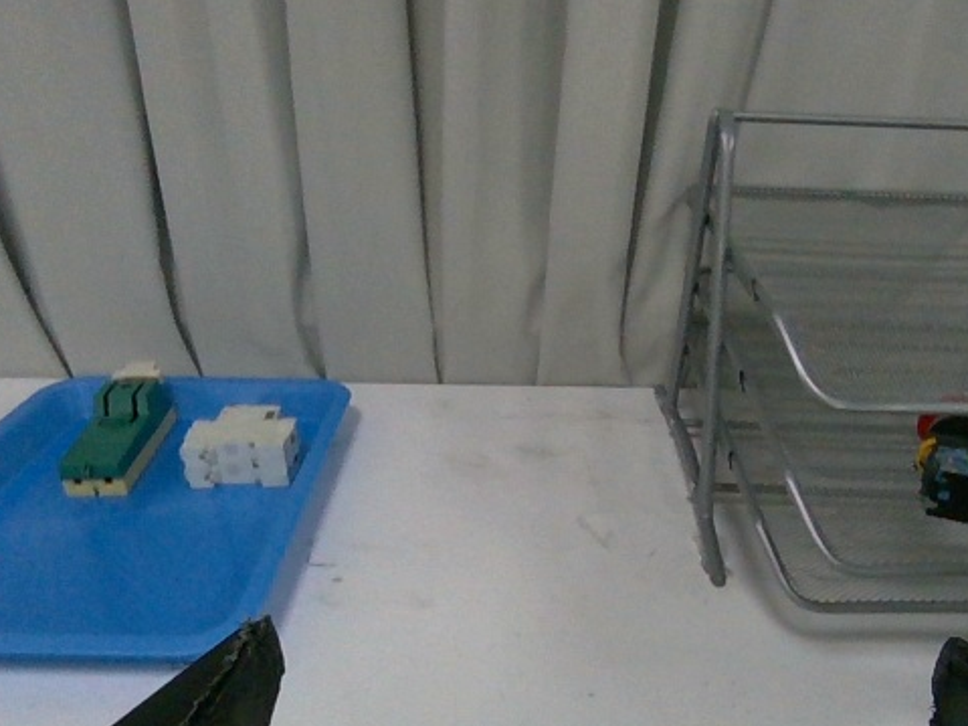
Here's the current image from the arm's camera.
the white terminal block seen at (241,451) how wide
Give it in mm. ~85 millimeters
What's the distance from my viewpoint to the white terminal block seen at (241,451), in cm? ~60.2 centimeters
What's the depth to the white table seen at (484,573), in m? ~0.535 meters
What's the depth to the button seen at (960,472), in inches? ~17.3 inches
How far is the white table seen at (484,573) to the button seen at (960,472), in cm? ~29.0 centimeters
